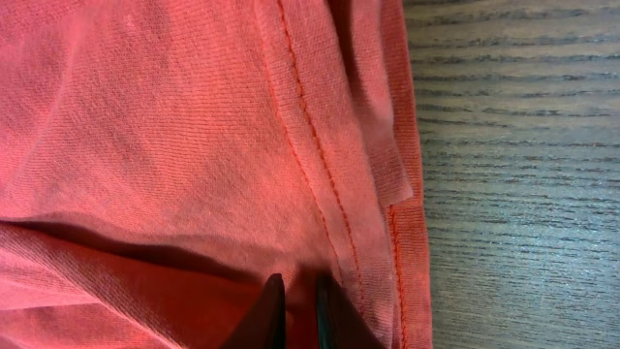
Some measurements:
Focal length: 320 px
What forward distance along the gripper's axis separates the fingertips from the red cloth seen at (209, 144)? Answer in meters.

0.009 metres along the approach axis.

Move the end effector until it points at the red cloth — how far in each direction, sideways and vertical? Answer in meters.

The offset is 0.026 metres to the left and 0.043 metres up.

